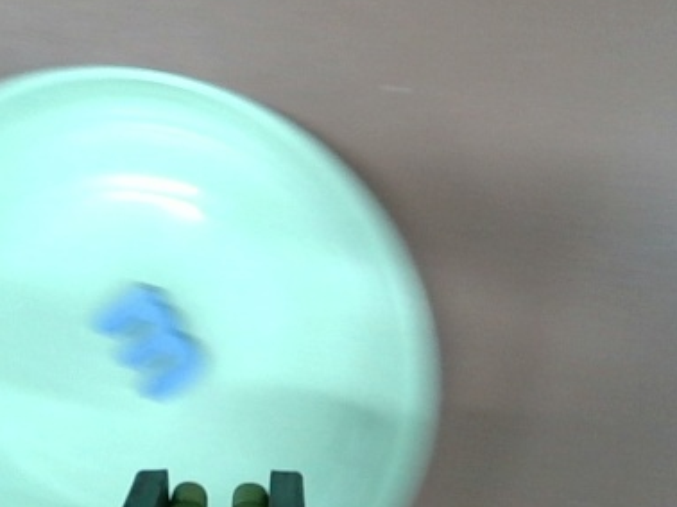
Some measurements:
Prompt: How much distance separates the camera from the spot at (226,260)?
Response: About 0.233 metres

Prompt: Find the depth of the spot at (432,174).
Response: About 0.234 metres

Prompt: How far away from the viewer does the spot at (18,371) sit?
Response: About 0.237 metres

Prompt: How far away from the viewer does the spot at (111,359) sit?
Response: About 0.237 metres

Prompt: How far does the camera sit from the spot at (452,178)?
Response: About 0.234 metres

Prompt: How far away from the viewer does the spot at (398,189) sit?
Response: About 0.234 metres

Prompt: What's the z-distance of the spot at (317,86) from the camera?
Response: About 0.228 metres

